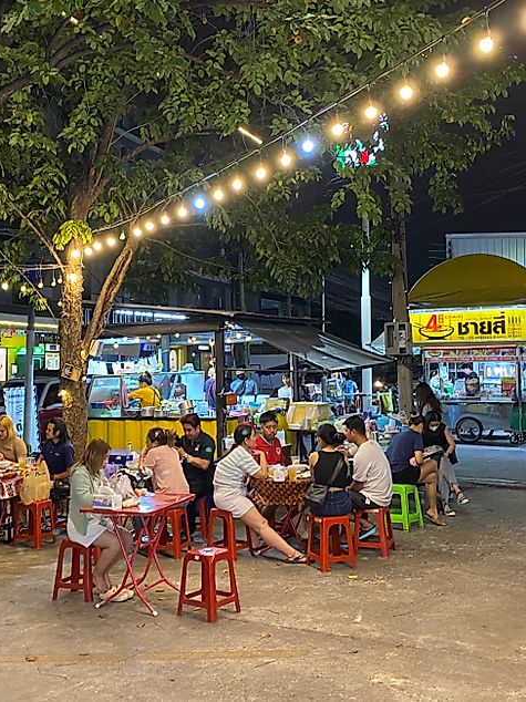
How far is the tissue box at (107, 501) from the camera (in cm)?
668.0
